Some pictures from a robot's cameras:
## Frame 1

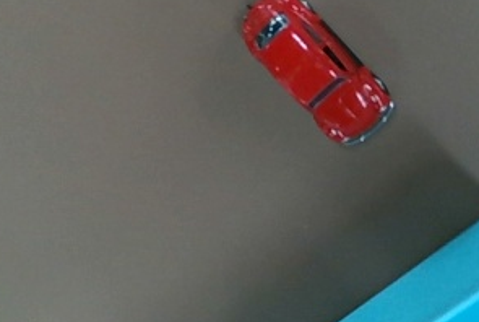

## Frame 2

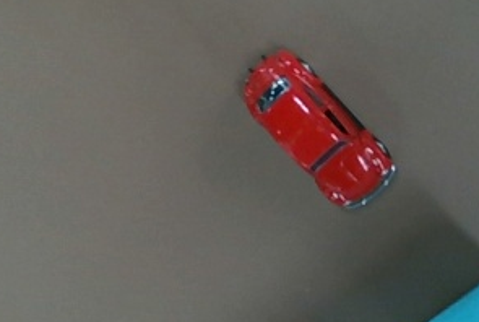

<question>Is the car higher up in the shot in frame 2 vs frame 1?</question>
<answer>no</answer>
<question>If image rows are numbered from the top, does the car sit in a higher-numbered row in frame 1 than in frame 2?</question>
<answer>no</answer>
